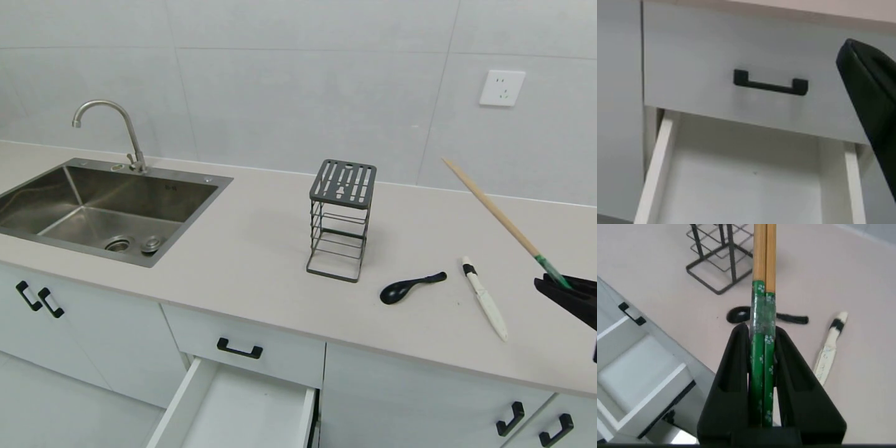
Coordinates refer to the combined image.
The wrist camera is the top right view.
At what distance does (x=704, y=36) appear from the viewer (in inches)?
21.92

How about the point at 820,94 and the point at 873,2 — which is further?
the point at 820,94

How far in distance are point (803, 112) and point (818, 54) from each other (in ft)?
0.375

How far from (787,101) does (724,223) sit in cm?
26.2

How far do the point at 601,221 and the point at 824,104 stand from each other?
2.252ft

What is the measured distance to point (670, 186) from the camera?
77.3 cm

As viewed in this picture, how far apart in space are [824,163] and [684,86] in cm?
33.9

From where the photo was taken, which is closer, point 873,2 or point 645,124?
point 873,2

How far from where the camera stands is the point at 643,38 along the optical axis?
564 millimetres

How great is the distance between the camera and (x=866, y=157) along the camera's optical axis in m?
0.737

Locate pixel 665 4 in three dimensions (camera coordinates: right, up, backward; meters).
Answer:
(-0.105, 0.138, -0.519)

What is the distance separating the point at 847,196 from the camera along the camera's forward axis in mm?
704

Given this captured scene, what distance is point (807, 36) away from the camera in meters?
0.553

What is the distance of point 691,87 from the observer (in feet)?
2.065

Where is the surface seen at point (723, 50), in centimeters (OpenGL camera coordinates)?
(-3.3, 8.4, -57.3)

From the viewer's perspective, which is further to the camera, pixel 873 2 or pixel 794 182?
pixel 794 182

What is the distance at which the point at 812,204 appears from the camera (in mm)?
814
